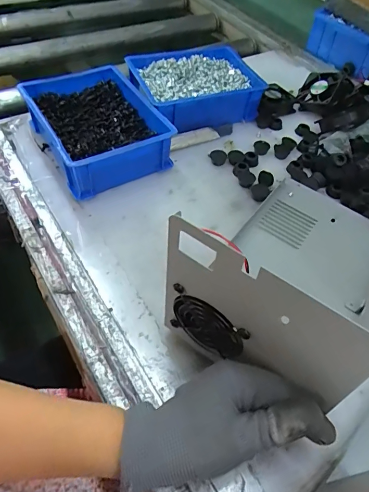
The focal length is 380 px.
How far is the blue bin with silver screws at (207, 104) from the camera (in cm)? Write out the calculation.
Edges: (144, 95), (262, 79)
Physical size ≈ 19.9 cm
Size in the image = √((262 - 144)² + (95 - 79)²) = 119 px
Depth = focal length · physical size / size in the image = 380 · 19.9 / 119 = 63.5 cm
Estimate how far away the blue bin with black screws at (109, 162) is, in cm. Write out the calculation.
Edges: (58, 165), (171, 123)
Physical size ≈ 17.0 cm
Size in the image = √((171 - 58)² + (165 - 123)²) = 121 px
Depth = focal length · physical size / size in the image = 380 · 17.0 / 121 = 53.4 cm
